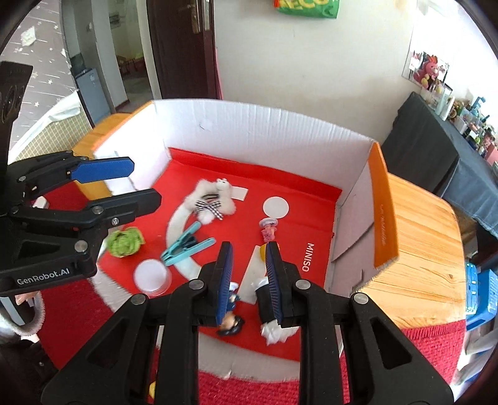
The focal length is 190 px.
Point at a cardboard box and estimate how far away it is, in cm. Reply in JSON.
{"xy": [296, 144], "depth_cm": 20.4}
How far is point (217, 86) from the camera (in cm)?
101.1
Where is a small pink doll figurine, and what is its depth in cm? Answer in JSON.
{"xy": [268, 224], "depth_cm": 21.0}
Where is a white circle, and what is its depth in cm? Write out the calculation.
Location: (275, 207)
Endpoints: (263, 204), (288, 210)
Size in pixels = √((288 - 263)² + (210 - 204)²) = 26 px
Real size ≈ 3.3 cm
Distance = focal length × real size / size in pixels = 190 × 3.3 / 26 = 24.1 cm
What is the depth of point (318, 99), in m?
1.066
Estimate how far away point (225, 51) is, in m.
1.033
